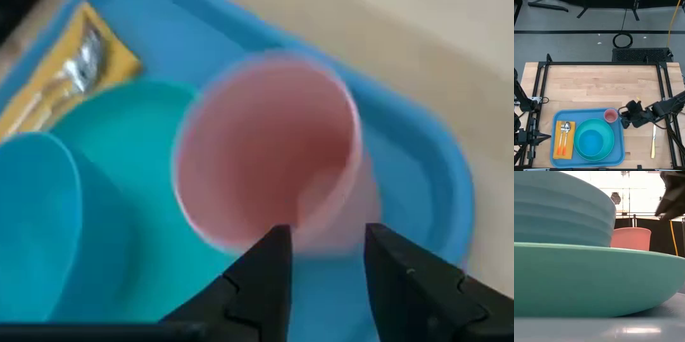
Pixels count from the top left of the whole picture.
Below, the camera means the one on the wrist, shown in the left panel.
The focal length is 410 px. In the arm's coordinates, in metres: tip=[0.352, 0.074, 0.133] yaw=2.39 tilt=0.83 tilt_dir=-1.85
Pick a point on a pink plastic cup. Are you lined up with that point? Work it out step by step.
Pink plastic cup: pixel (274, 156)
Going straight down, the gripper lands at: (417, 283)
Gap right in the image: about -0.057 m
Gap up in the image: about 0.061 m
Image right, in the arm's axes = (cos(yaw), sin(yaw)) = (cos(2.39), sin(2.39)) = (-0.731, 0.683)
Image up, in the arm's axes = (-sin(yaw), cos(yaw)) = (-0.683, -0.731)
Move = gap right * image right + gap up * image up = -0.057 * (-0.731, 0.683) + 0.061 * (-0.683, -0.731) = (0.000, -0.084) m
New position = tip + move = (0.352, 0.074) + (0.000, -0.084) = (0.352, -0.010) m
Length of the move = sqrt(0.000^2 + (-0.084)^2) = 0.084 m
Lined up (within 0.02 m)? 0.084 >= 0.02, so no
